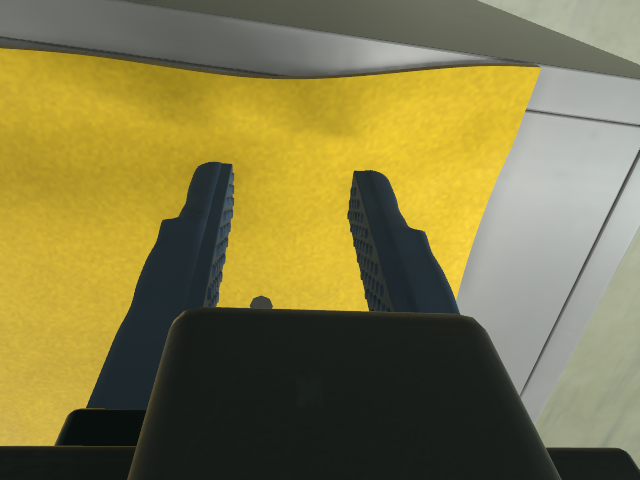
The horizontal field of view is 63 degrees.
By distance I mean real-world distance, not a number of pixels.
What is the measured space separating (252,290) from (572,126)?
15.3cm

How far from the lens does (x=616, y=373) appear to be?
4.980 ft

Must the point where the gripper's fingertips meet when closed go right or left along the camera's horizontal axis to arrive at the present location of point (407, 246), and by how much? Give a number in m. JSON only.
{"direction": "right", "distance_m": 0.030}

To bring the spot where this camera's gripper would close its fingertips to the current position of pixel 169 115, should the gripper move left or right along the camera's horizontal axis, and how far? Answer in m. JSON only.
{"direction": "left", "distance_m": 0.048}

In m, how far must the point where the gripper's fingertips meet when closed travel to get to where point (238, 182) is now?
0.05

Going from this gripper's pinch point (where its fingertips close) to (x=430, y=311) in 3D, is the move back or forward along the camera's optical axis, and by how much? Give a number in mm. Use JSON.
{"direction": "back", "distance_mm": 63}

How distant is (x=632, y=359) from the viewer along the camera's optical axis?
4.894ft

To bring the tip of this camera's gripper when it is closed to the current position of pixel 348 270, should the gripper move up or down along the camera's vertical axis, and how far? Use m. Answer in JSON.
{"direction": "down", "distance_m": 0.030}

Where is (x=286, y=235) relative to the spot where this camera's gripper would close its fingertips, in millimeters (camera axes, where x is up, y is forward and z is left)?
(-14, 59, 6)

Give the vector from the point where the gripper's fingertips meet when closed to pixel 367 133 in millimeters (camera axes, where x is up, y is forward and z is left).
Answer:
(26, 37, -28)

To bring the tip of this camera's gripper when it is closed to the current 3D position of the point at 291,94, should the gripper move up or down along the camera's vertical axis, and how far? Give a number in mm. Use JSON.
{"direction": "up", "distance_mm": 38}

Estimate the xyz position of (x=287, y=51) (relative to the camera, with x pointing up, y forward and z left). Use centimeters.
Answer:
(6.9, 19.1, 1.2)

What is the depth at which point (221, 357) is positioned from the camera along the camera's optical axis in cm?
4.4

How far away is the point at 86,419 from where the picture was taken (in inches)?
2.85

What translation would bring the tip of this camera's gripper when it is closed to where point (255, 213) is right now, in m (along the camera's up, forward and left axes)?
(-0.005, 0.053, 0.018)

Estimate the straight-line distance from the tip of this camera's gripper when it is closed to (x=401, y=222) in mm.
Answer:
45

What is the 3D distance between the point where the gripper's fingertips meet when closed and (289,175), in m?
0.05

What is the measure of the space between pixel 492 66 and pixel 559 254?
0.10 m

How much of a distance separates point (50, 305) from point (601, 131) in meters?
0.25

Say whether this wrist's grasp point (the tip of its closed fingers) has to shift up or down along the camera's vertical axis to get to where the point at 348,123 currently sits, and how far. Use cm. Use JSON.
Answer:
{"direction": "up", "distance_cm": 2.9}
